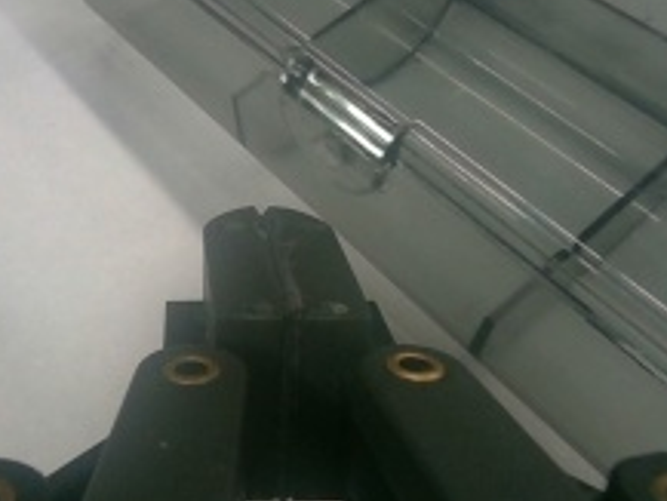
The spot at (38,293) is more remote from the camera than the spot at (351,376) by 5.4 cm.
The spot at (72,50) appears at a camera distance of 16.0 cm.
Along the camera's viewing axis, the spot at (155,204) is 13.8 cm out.
